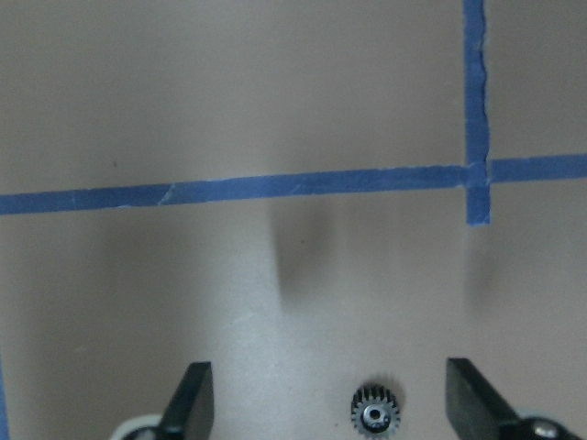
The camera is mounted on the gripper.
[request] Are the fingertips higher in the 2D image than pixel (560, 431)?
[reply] Yes
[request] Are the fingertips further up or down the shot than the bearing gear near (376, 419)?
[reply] Up
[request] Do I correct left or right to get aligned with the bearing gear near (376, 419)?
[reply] Right
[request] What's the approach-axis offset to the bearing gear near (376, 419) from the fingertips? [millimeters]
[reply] 32 mm
